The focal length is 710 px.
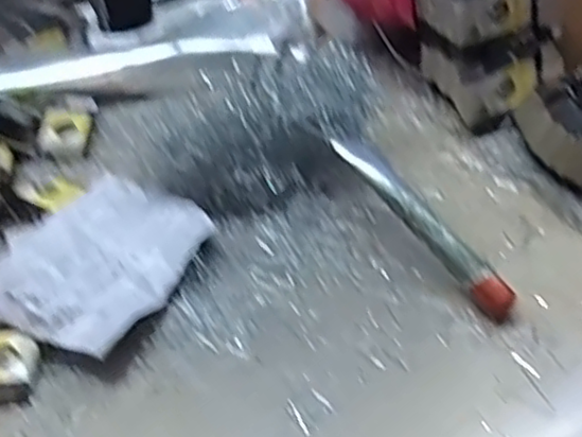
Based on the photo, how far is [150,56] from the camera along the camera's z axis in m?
0.832

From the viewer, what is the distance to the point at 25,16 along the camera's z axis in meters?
0.907

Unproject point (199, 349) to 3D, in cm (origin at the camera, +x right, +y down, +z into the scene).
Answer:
(-7.2, 10.4, 56.1)

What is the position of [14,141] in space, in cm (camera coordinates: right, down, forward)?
(-30.2, -8.4, 76.9)

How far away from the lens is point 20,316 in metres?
0.553

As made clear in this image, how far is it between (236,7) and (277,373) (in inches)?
21.51

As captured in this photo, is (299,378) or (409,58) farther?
(409,58)

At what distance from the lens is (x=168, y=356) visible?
555 millimetres

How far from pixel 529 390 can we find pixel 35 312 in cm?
37.5

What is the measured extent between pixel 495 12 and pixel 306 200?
0.956 ft

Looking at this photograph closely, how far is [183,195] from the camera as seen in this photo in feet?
2.167

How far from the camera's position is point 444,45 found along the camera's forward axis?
789 millimetres

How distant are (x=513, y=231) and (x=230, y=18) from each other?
0.463 metres

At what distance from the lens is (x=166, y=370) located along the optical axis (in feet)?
1.790

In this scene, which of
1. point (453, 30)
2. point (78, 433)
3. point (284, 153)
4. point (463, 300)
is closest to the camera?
point (78, 433)

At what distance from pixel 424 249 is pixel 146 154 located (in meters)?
0.266

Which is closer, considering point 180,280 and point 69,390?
point 69,390

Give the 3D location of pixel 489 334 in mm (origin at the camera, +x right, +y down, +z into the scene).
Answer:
(153, 90, 552)

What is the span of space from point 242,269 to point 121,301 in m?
0.111

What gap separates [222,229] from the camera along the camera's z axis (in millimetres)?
662

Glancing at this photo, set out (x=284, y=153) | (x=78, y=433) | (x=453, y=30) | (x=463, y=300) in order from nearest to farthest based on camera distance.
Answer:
(x=78, y=433), (x=463, y=300), (x=284, y=153), (x=453, y=30)

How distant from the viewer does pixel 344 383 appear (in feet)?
1.736

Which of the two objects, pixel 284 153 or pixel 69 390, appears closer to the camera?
pixel 69 390
